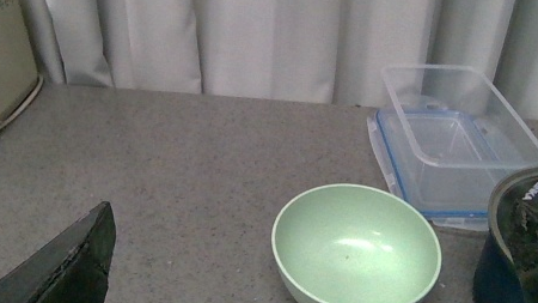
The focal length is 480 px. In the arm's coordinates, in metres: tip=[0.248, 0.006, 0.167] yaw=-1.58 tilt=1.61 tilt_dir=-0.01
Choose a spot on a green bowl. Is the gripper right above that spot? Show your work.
Green bowl: pixel (356, 255)
Where the gripper would land: below the picture
Error right in the picture ≈ 0.073 m
Error up in the picture ≈ 0.242 m
Picture right, in the arm's axes = (cos(yaw), sin(yaw)) = (cos(-1.58), sin(-1.58)) = (-0.009, -1.000)
Picture up, in the arm's axes = (-sin(yaw), cos(yaw)) = (1.000, -0.009)
Move = error right × picture right + error up × picture up = 0.073 × (-0.009, -1.000) + 0.242 × (1.000, -0.009) = (0.241, -0.075) m
Target = tip + move = (0.248, 0.006) + (0.241, -0.075) = (0.489, -0.069) m
Distance to move = √(0.241² + (-0.075)²) = 0.252 m
Lined up (within 0.02 m)? 0.252 ≥ 0.02, so no
